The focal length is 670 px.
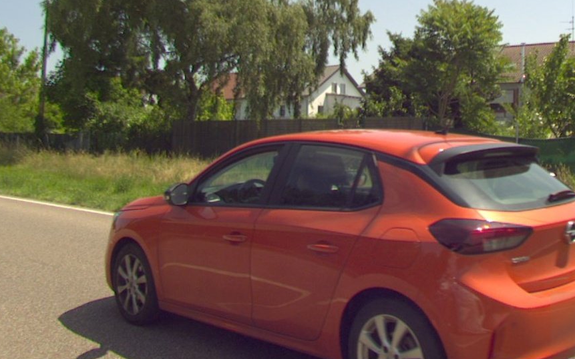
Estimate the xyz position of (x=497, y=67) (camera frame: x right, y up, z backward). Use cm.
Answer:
(659, 338, -2001)

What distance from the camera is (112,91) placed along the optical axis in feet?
137

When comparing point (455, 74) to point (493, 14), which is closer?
point (493, 14)

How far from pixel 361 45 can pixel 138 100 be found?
15707 mm

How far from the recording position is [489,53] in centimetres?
2141

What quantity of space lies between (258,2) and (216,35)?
2441 mm

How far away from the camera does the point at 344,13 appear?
3036 cm

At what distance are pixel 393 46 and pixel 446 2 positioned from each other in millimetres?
5401

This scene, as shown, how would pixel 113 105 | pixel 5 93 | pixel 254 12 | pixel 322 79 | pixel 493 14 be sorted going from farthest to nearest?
1. pixel 5 93
2. pixel 113 105
3. pixel 322 79
4. pixel 254 12
5. pixel 493 14

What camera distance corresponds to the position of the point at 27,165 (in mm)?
26352

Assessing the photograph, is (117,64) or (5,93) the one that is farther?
(5,93)

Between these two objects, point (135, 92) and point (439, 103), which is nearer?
point (439, 103)

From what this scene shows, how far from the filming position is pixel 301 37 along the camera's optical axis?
28.4 metres

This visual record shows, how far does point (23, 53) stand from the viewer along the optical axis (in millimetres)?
55357

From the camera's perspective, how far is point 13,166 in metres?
27.3

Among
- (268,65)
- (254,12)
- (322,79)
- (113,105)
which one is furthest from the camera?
(113,105)

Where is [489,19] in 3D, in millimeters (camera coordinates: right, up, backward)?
(6374, 4898, -20041)

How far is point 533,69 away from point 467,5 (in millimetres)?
2967

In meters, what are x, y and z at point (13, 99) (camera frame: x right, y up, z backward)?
(-22.18, 6.56, -57.82)

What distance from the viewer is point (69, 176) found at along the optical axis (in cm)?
2151

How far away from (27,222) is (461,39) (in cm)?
1303

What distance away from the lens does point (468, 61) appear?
65.3ft

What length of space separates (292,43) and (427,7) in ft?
25.5
